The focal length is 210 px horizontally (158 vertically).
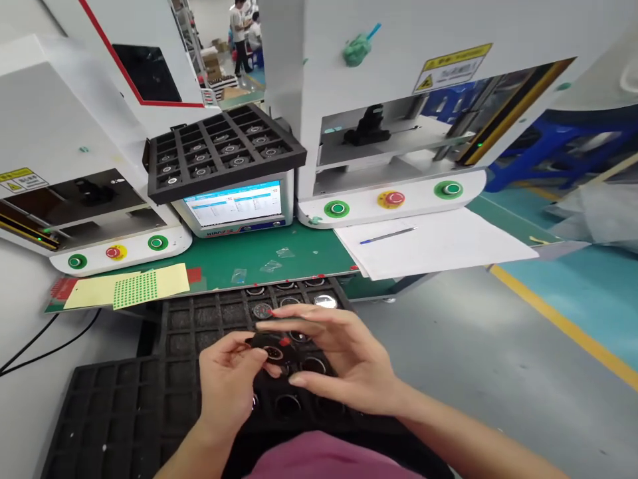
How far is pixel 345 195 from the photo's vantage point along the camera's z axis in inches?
23.74

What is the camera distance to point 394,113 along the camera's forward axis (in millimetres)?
722

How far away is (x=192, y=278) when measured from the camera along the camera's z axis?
0.47 metres

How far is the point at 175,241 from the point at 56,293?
0.42 metres

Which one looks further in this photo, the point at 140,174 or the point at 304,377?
the point at 140,174

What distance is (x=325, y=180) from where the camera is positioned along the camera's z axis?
2.025 ft

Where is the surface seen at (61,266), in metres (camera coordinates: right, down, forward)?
(-0.695, 0.105, 0.377)

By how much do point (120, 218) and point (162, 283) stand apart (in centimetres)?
29.8

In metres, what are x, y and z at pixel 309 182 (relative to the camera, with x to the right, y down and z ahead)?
(-0.021, -0.171, 0.521)

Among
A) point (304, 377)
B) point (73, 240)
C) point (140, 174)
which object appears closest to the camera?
point (304, 377)

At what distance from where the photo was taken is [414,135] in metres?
0.64

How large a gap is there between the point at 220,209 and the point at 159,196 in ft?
0.52

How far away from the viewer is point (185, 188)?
34.5 centimetres

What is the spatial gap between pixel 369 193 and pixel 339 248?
194 mm

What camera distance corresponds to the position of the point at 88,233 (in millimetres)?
437

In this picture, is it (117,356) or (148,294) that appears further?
(117,356)

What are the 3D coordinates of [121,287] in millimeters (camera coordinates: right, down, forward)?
(-496, 172, 415)

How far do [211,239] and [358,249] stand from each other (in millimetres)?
376

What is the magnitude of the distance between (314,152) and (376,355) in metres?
0.41

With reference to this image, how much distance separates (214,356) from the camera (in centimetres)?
19.4

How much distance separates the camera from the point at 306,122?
38.3 centimetres

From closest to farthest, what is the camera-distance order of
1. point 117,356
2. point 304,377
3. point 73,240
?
point 304,377 → point 73,240 → point 117,356
